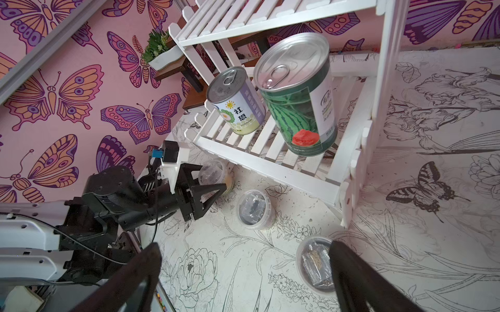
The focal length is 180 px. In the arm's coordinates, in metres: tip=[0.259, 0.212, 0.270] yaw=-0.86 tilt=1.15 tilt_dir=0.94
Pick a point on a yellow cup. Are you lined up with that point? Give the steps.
Yellow cup: pixel (212, 171)
Spot straight below the gripper: (312, 276)
Offset right in the picture ≈ -0.183 m
Offset up in the picture ≈ 0.191 m
Picture right, in the arm's axes = (cos(yaw), sin(yaw)) = (cos(-0.86), sin(-0.86)) = (0.652, -0.758)
Picture up, in the arm's axes = (-sin(yaw), cos(yaw)) = (0.758, 0.652)
Move = offset right × picture right + offset up × picture up = -0.183 × (0.652, -0.758) + 0.191 × (0.758, 0.652) = (0.025, 0.263) m
Goal = tip + move = (0.259, 0.212) + (0.025, 0.263) = (0.284, 0.475) m
Length of the move = √(0.025² + 0.263²) = 0.264 m
Lined up (within 0.02 m)? 0.264 ≥ 0.02, so no
